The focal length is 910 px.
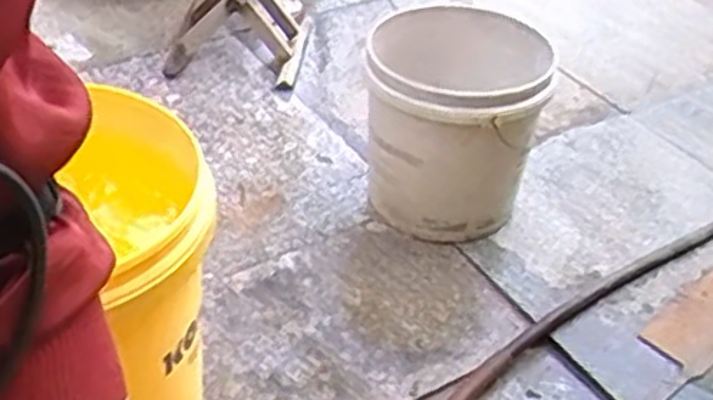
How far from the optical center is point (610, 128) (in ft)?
5.13

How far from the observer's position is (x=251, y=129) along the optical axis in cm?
149.5

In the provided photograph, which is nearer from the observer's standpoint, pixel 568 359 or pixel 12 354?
pixel 12 354

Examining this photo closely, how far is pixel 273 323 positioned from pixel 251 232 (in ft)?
0.61

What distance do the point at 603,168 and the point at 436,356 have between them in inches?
19.65

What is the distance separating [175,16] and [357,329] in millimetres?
769

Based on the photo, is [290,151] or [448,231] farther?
[290,151]

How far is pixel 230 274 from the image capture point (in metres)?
1.21

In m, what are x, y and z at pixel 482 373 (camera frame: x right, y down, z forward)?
(0.158, 0.217, 1.135)

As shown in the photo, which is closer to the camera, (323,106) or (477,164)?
(477,164)

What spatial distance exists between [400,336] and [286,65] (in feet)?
2.04

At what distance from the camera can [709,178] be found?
60.54 inches

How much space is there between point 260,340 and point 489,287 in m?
0.33

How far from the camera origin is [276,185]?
4.551 ft

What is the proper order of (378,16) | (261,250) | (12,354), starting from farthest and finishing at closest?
(378,16) > (261,250) > (12,354)

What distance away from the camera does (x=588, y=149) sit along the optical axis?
4.994ft

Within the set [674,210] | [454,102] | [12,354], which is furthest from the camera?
[674,210]

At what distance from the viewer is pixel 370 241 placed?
1292mm

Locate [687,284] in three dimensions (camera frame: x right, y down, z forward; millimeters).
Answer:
(465, 119, 1273)

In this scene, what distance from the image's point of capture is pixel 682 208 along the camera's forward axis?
140.8 cm

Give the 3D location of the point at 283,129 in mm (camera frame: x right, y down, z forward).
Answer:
(-121, -116, 1498)

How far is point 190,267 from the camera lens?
87.9 cm

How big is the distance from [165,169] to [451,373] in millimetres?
471
